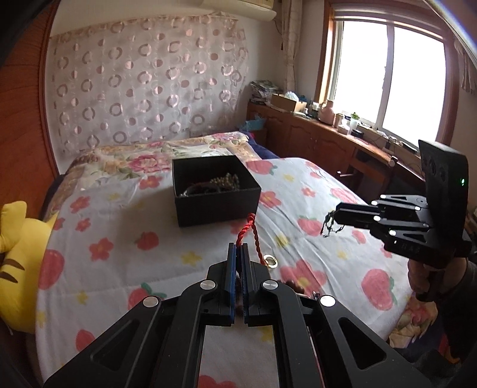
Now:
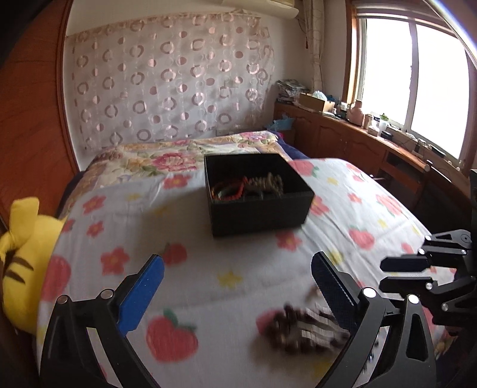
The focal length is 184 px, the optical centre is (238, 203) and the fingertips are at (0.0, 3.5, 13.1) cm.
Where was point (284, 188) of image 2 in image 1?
[240, 185]
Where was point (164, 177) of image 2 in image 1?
[140, 178]
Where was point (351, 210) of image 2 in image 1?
[302, 202]
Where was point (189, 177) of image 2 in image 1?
[161, 178]
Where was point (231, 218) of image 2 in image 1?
[191, 210]
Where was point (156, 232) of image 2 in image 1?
[134, 224]
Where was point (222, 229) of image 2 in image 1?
[184, 220]
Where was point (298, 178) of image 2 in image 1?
[250, 176]
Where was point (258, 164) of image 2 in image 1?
[218, 166]
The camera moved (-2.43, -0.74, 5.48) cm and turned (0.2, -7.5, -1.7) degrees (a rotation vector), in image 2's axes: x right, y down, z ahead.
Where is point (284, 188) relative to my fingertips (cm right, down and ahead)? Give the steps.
In image 1: (240, 185)
Lens distortion: too large to triangulate
Depth: about 28.9 cm
Right of the camera: about 7.5 cm
Down from the camera: about -2.3 cm
From the fingertips = (right, down, depth) - fingertips = (7.5, -2.3, 28.9) - (0.0, 3.5, 13.1) = (7.5, -5.8, 15.8) cm
Between the fingers? no
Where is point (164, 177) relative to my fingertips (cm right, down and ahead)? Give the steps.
In image 1: (140, 178)
Lens distortion: too large to triangulate
Depth: about 33.3 cm
Right of the camera: about -14.2 cm
Down from the camera: about -4.9 cm
From the fingertips = (right, down, depth) - fingertips = (-14.2, -4.9, 33.3) - (0.0, 3.5, 13.1) = (-14.2, -8.4, 20.2) cm
Between the fingers? no
